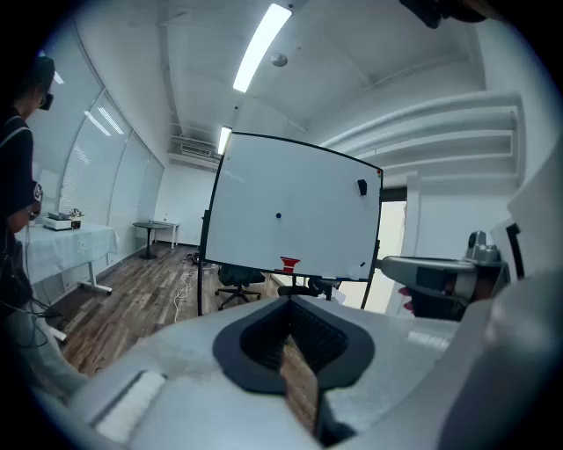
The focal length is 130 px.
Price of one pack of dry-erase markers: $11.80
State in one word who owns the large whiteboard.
Unknown
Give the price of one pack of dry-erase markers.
$11.80
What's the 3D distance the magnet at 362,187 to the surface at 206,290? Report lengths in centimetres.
249.3
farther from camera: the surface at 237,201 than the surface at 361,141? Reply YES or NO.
NO
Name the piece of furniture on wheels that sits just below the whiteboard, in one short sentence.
A dark office chair is below the whiteboard.
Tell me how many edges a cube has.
12 edges
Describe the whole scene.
A wide-angle view shows a bright room with a wood-look floor, white walls and a large whiteboard on a stand in the middle. A person stands at the left by a cloth-covered table, and a round table is farther back. Grey and black gripper parts fill the foreground.
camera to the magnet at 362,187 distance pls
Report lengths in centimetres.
85.3
